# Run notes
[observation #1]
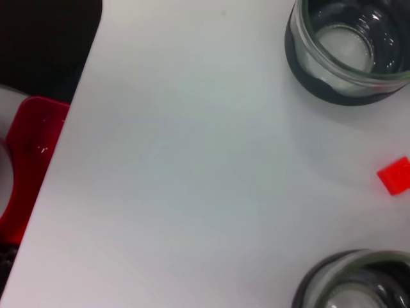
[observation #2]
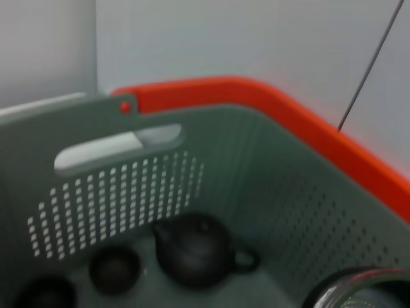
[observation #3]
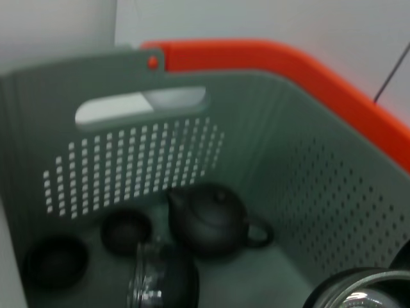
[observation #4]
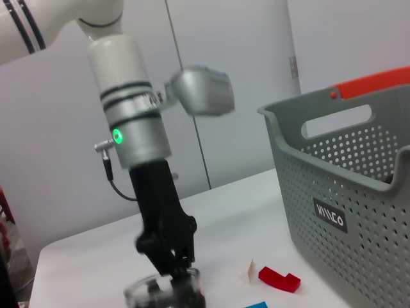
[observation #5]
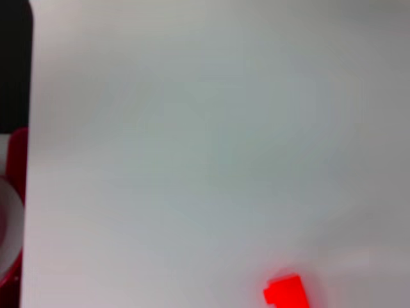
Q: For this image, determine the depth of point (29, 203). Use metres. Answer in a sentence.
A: It's about 0.267 meters away.
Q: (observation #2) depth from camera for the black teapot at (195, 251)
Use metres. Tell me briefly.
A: Maybe 0.379 meters.
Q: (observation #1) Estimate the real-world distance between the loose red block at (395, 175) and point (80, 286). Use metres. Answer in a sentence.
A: They're about 0.184 meters apart.
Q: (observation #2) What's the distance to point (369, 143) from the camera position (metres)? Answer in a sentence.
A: Point (369, 143) sits about 0.298 meters away.
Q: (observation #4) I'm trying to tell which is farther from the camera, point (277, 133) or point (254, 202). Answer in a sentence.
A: My answer is point (254, 202).
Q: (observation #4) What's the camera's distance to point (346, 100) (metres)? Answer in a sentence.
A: It's about 0.562 meters away.
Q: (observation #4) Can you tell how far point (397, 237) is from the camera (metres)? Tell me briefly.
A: Roughly 0.295 meters from the viewpoint.
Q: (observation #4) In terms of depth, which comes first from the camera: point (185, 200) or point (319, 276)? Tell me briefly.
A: Point (319, 276).
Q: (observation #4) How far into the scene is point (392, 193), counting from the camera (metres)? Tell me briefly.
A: About 0.280 meters.
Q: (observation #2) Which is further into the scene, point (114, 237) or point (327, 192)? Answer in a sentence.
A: Point (114, 237) is farther.
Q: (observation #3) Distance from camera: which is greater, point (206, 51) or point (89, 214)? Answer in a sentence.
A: Point (89, 214) is farther.
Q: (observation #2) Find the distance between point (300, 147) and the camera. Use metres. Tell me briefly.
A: About 0.336 meters from the camera.
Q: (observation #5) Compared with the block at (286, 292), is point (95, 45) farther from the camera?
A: yes
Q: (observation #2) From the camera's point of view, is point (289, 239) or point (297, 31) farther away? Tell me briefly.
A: Point (289, 239).
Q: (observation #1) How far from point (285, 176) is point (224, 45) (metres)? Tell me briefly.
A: Approximately 0.090 meters.
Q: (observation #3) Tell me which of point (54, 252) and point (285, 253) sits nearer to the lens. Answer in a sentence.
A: Point (54, 252) is the nearer one.
